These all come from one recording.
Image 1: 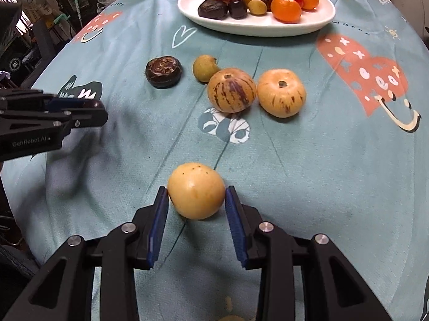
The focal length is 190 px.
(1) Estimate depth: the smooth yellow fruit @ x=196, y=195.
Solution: That's 4.2 inches.
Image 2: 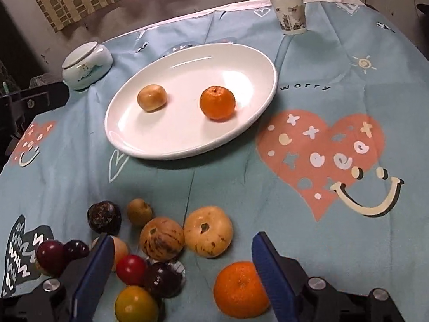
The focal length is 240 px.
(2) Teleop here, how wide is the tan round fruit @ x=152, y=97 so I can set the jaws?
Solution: 1.8 inches, roughly.
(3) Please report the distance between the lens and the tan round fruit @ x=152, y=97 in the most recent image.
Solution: Approximately 13.2 inches.
